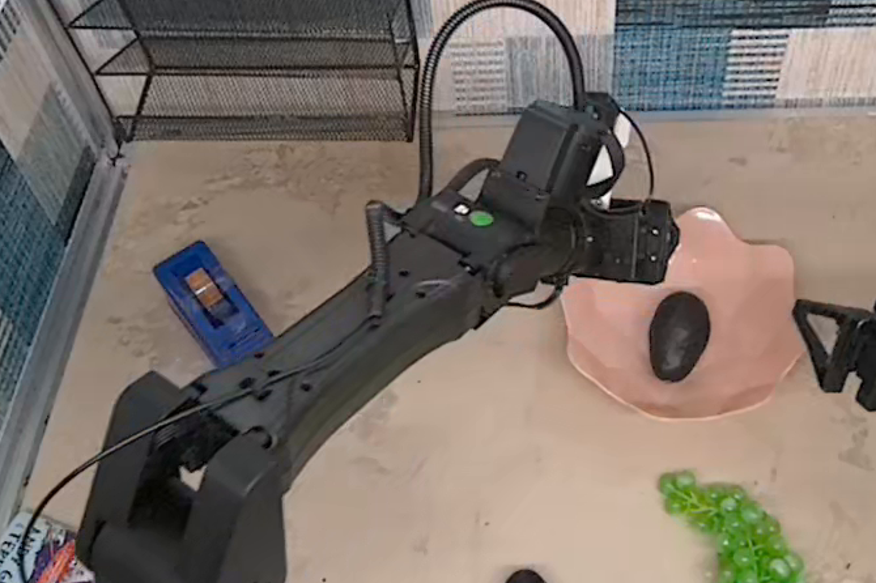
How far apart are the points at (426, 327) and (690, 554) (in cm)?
43.1
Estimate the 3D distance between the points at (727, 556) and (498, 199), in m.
0.39
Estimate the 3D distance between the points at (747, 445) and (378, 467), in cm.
35.5
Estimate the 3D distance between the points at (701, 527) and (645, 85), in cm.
56.8
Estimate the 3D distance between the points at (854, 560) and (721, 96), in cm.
59.6
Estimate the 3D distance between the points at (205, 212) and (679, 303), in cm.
55.8
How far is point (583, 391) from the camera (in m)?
0.94
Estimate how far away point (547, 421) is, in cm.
97.5
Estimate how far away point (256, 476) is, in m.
0.46
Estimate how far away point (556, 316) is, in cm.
99.3
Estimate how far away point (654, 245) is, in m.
0.78
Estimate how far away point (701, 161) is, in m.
1.20
